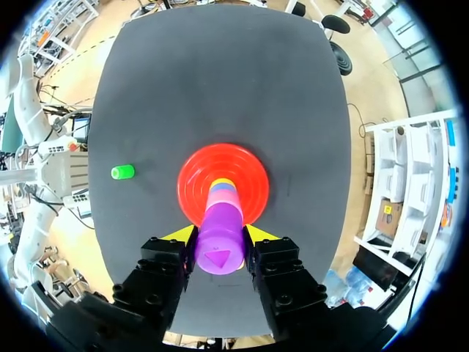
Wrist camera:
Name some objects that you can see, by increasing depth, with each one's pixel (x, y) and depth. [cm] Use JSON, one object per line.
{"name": "green cup", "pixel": [122, 171], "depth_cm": 25.1}
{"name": "red plate", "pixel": [234, 163], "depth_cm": 26.9}

